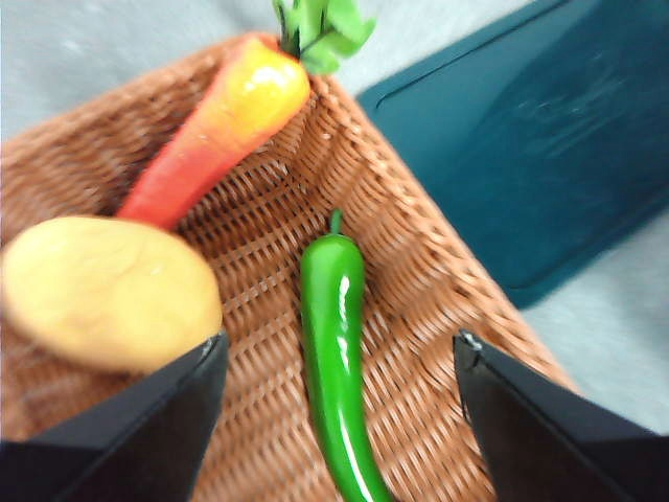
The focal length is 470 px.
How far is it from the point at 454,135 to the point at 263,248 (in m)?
0.142

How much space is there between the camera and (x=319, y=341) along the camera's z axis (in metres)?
0.229

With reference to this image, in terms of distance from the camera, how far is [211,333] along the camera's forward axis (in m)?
0.224

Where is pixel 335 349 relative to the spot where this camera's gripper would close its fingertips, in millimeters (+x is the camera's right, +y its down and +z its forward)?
(-3, 20, 95)

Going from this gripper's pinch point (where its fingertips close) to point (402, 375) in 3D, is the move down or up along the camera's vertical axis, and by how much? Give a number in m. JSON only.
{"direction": "down", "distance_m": 0.040}

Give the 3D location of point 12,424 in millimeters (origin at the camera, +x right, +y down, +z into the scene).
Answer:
(-130, 68, 187)

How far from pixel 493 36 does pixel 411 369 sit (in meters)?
0.236

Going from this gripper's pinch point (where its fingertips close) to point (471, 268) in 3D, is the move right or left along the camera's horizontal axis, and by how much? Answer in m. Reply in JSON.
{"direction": "right", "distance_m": 0.060}

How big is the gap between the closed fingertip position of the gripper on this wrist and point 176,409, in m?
0.049

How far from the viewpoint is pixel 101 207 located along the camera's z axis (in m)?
0.258

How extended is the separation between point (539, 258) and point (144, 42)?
0.937ft

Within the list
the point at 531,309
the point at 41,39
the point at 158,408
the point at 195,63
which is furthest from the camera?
the point at 41,39

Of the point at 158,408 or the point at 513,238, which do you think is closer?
the point at 158,408

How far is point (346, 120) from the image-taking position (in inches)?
9.42

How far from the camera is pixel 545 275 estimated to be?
27.8 cm

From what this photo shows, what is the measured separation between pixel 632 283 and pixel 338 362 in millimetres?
184

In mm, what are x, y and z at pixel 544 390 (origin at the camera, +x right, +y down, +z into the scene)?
(40, 28, 95)

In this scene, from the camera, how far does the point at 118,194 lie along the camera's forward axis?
259mm

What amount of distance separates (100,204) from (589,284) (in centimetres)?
27.9

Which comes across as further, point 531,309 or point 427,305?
point 531,309

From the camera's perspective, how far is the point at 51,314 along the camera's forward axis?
19.7cm

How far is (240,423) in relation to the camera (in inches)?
9.50

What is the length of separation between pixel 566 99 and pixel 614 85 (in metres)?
0.037

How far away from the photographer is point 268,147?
291mm

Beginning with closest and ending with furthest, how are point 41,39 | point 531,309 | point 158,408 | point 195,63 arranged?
point 158,408
point 195,63
point 531,309
point 41,39

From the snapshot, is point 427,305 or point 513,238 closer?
point 427,305

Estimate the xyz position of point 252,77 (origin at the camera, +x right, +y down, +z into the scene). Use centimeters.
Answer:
(-4.2, -8.1, 22.2)
